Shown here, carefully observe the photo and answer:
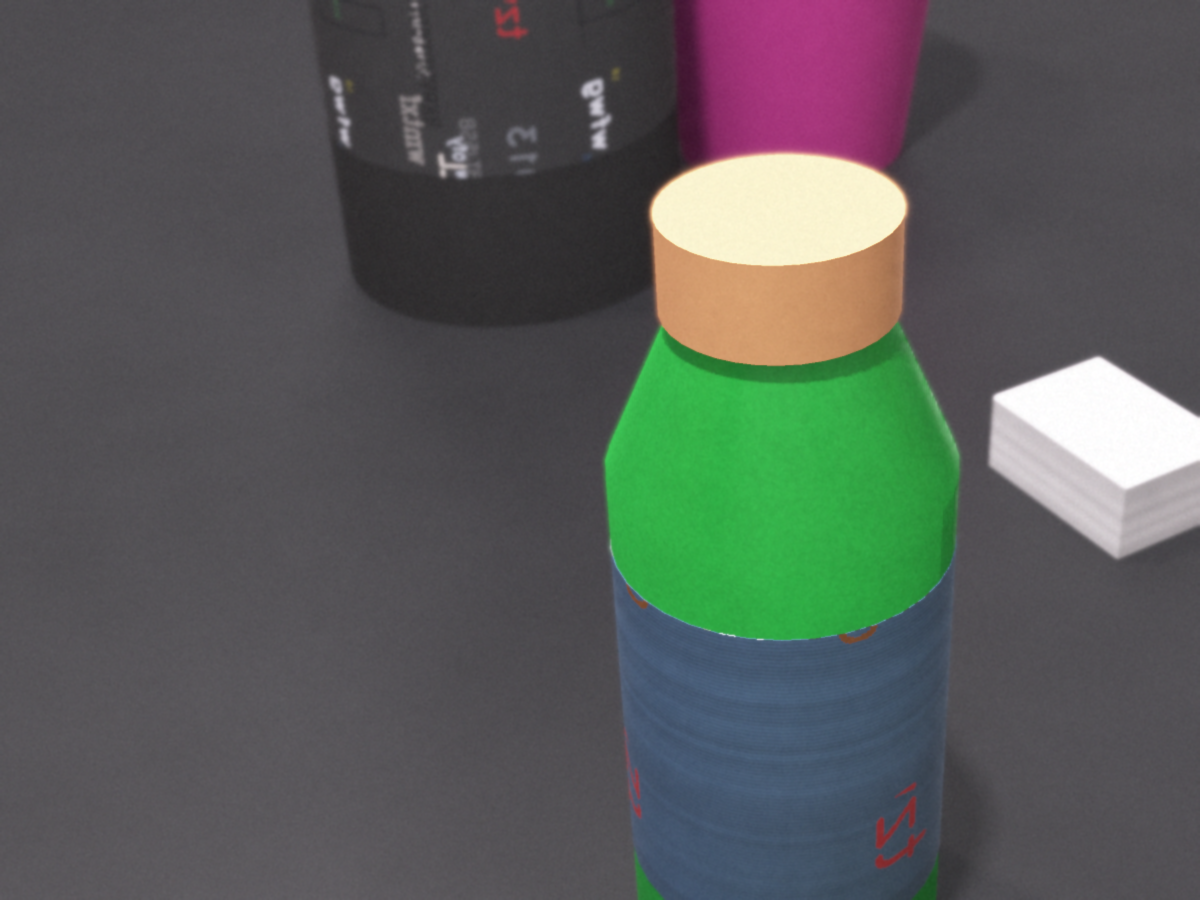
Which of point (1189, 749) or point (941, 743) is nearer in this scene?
point (941, 743)

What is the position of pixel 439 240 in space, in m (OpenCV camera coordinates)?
(-0.038, -0.050, 0.421)

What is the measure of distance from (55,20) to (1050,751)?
0.488 meters

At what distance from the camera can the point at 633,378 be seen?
0.407m

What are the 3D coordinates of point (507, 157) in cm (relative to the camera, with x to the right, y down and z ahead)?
(-2.1, -6.7, 40.7)

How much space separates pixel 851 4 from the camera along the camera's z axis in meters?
0.449

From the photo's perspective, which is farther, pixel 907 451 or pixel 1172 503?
pixel 1172 503

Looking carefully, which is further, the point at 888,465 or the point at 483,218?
the point at 483,218

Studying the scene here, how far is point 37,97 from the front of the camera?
1.905ft

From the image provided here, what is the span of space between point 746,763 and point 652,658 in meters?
0.018

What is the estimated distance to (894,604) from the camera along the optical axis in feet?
0.718

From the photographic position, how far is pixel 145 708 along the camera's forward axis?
0.321 m

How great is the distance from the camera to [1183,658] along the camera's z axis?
31.4cm

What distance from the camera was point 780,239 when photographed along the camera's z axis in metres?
0.203

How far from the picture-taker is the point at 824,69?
460 millimetres

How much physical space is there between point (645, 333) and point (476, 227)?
0.047 metres
